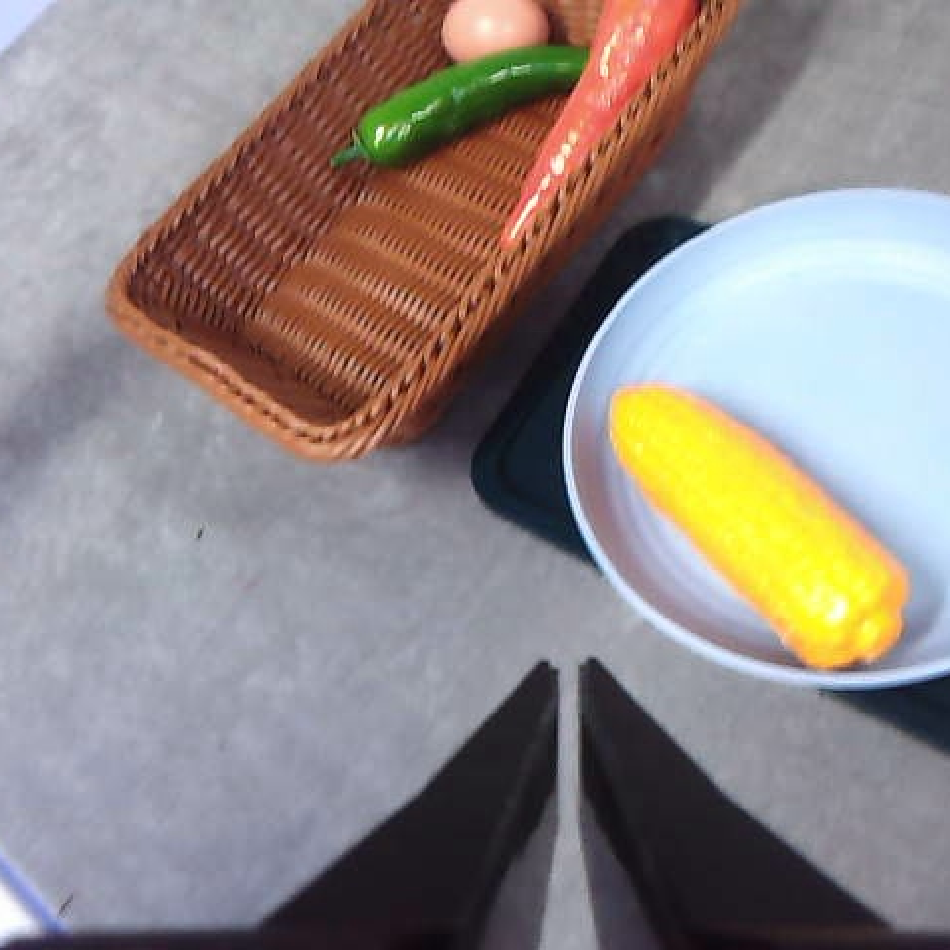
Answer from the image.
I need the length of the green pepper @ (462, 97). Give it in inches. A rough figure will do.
5 inches.
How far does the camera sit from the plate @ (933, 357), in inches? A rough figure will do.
14 inches.
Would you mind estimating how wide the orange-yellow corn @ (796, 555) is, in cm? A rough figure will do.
4 centimeters.
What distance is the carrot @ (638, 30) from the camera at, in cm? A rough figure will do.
39 centimeters.
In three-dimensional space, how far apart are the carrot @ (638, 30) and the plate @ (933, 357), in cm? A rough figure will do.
19 centimeters.
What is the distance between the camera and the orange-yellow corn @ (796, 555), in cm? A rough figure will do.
28 centimeters.
